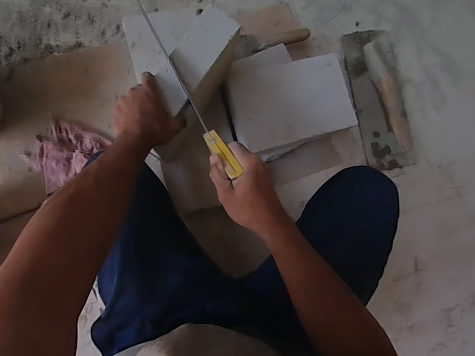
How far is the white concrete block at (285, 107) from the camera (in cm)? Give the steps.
Edge pixels: (233, 123), (348, 93)
Real size: about 31.2 cm
Apparent size = sqrt((348 - 233)^2 + (123 - 93)^2) = 119 px
Focal length: about 260 px
Distance = focal length * real size / apparent size = 260 * 31.2 / 119 = 68.2 cm
